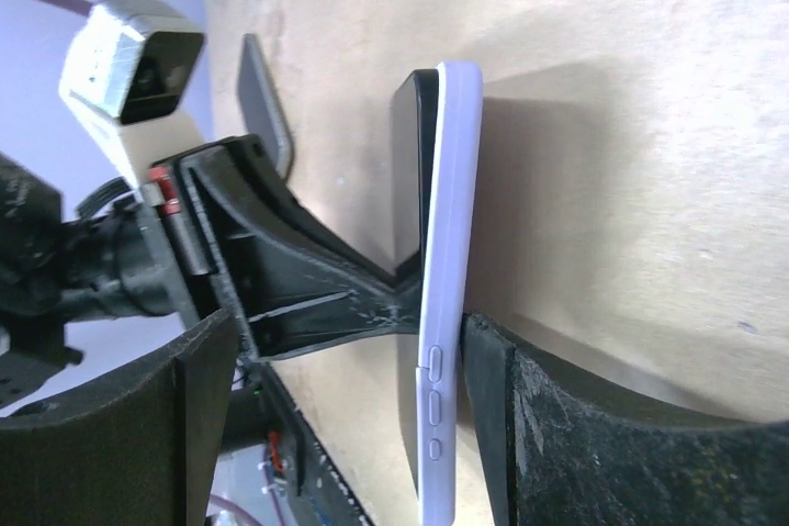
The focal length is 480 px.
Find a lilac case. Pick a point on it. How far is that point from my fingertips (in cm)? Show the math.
Where the fingertips would meet: at (348, 319), depth ≈ 15.0 cm
Lilac case: at (459, 73), depth ≈ 12.5 cm
Forward = object depth − fingertip depth = 12.5 − 15.0 = -2.5 cm
Right of the fingertips ≈ 2.9 cm
Down from the fingertips ≈ -6.7 cm
Straight-line distance = √(forward² + right² + down²) = √((-2.5)² + 2.9² + (-6.7)²) = 7.7 cm
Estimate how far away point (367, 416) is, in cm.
31.1
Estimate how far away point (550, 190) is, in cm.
15.4
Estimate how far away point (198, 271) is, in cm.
20.5
